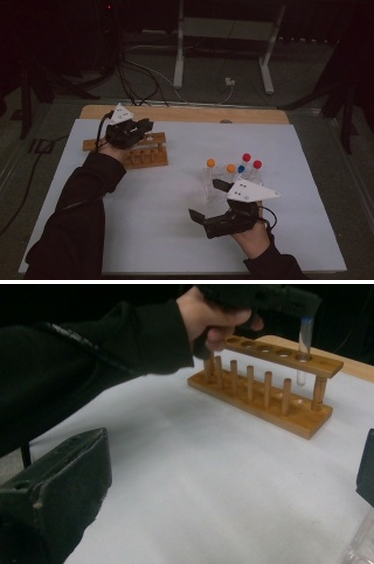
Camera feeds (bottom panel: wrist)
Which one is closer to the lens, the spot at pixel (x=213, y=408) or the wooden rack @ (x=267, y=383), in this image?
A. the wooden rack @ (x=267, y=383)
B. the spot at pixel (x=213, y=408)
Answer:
A
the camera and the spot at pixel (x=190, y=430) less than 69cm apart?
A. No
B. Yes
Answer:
B
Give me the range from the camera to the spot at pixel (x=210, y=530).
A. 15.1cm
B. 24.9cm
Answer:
B
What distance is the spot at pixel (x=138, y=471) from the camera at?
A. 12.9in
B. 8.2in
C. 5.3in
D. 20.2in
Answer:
A
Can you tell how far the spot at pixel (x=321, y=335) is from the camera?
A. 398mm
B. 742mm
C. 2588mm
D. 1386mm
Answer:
D
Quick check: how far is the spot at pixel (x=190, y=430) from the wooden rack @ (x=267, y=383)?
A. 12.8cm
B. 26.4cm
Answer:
A
